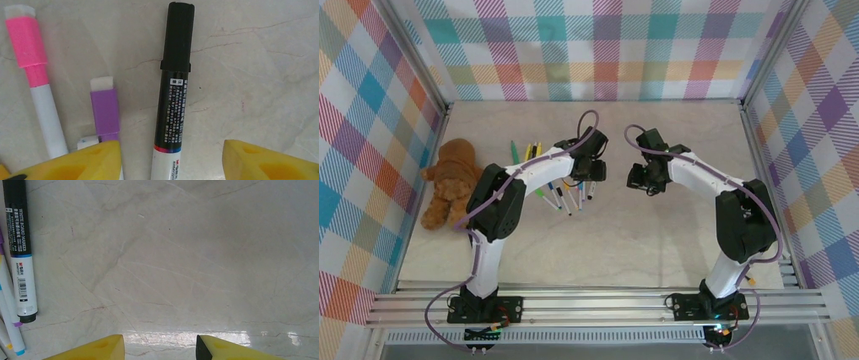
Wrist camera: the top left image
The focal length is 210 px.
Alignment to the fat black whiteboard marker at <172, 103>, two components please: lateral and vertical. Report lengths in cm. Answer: right: 0.1 centimetres and up: 0.7 centimetres
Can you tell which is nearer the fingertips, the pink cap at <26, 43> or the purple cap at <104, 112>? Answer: the purple cap
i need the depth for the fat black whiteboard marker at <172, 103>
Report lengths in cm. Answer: 11.5 centimetres
